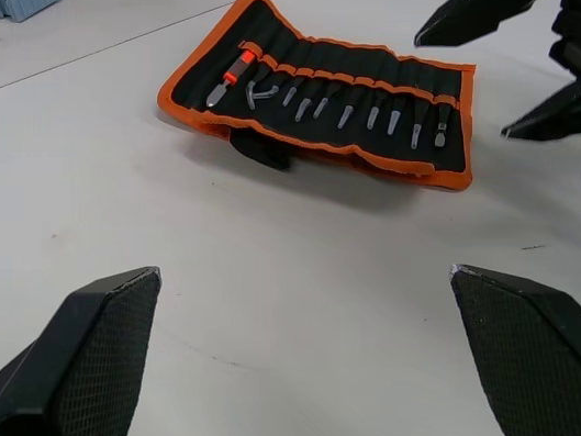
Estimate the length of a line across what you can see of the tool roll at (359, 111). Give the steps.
True size ≈ 20.6 cm
Endpoints: (192, 53), (469, 150)
Size in the image = √((469 - 192)² + (150 - 53)²) = 293 px
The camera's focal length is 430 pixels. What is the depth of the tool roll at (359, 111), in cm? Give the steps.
Depth = focal length · true size / size in the image = 430 · 20.6 / 293 = 30.2 cm
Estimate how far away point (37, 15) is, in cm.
41.5
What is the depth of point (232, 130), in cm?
27.5
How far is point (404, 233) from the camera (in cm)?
23.9
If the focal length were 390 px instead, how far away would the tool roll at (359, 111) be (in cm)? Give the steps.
Depth = focal length · true size / size in the image = 390 · 20.6 / 293 = 27.4 cm
